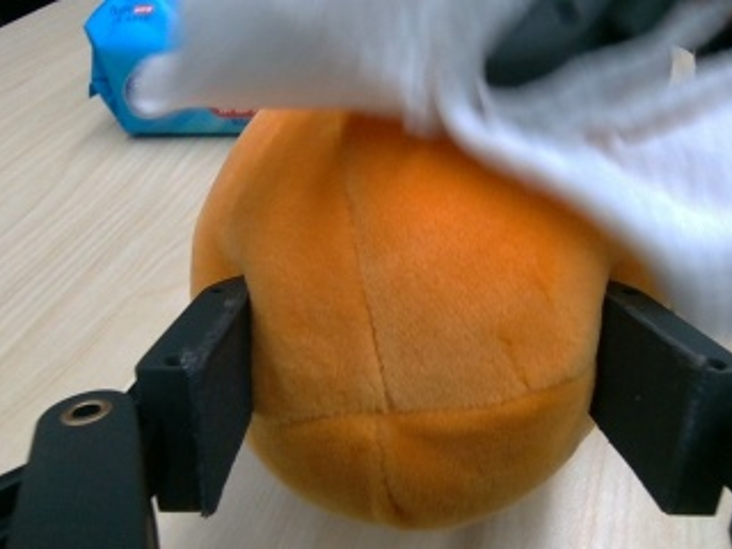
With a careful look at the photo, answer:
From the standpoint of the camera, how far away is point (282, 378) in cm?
8.1

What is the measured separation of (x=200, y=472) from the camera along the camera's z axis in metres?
0.067

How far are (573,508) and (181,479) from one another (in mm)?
134

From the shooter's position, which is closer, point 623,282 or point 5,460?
point 623,282

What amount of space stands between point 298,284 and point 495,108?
0.142 feet

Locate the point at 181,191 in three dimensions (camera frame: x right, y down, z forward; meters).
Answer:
(-0.103, -0.047, 0.279)

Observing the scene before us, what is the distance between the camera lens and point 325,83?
7.3 cm

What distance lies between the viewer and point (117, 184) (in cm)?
28.7

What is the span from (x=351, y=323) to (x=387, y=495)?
0.094ft

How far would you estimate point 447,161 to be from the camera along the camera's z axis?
0.081 m

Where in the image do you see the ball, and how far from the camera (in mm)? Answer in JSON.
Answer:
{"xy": [403, 309], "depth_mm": 75}

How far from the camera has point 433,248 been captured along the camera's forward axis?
0.251ft

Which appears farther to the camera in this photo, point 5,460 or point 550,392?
point 5,460

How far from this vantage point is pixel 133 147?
31.3cm

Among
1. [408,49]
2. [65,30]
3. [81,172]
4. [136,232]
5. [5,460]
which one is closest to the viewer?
[408,49]

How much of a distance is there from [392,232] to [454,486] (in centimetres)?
4.1

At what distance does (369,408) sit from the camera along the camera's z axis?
76 millimetres

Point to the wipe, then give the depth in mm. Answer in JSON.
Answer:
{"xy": [630, 147], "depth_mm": 104}

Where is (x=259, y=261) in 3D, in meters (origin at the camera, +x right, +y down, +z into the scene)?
(-0.018, -0.002, 0.086)
